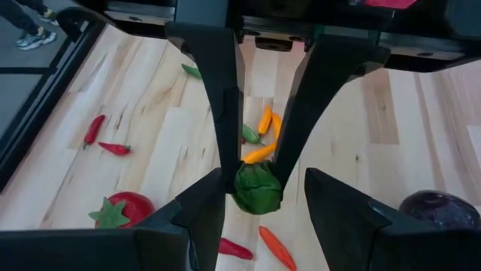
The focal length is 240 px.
After swapping the slim orange chilli at x=274, y=245 with the green chilli at x=191, y=70, is the slim orange chilli at x=274, y=245 on the right or left side of the green chilli at x=191, y=70, as seen by the camera? Left
Which way, left or right, should the view swing so the shot moves off the slim orange chilli at x=274, y=245 and onto the green chilli at x=191, y=70? Left
If the image is covered over from the bottom upward, is the slim orange chilli at x=274, y=245 hidden before the green chilli at x=191, y=70? Yes
Treating the image as a 2D array with row 0 at the bottom, is the green chilli at x=191, y=70 in a higher-numbered row than the slim orange chilli at x=274, y=245? Yes
